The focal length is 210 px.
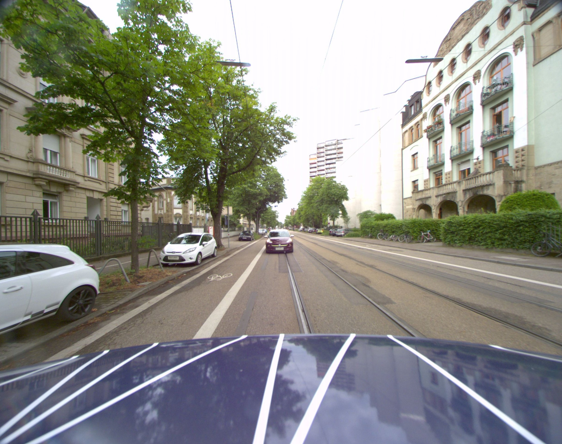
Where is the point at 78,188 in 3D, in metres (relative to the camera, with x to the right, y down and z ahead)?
(-14.69, -2.40, 15.42)

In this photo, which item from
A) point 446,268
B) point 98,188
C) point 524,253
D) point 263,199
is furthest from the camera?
point 263,199

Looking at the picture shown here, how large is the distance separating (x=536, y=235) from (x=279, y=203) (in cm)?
3538

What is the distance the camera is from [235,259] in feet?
38.7

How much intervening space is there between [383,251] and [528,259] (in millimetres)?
6269

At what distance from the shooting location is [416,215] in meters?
23.6

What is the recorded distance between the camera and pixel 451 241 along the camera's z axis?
45.2ft

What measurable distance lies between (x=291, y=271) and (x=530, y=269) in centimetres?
852

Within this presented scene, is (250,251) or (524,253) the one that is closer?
(524,253)

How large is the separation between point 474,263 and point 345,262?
5503mm

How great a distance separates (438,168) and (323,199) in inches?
1101

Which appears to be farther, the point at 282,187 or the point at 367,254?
the point at 282,187

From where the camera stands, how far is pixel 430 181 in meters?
23.6

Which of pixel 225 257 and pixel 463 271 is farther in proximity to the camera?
pixel 225 257

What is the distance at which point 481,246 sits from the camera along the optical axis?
11719 mm

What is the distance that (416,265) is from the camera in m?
8.60

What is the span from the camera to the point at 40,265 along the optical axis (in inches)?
135

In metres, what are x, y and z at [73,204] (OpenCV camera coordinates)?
(-14.70, -1.19, 15.02)

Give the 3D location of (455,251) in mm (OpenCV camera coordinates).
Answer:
(10382, 1756, 12362)

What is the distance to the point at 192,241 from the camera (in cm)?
1159

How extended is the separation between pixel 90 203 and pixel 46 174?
5086 millimetres

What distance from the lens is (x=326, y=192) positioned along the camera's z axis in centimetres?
4258

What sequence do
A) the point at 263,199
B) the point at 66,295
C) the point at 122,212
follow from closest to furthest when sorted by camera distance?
the point at 66,295 < the point at 122,212 < the point at 263,199
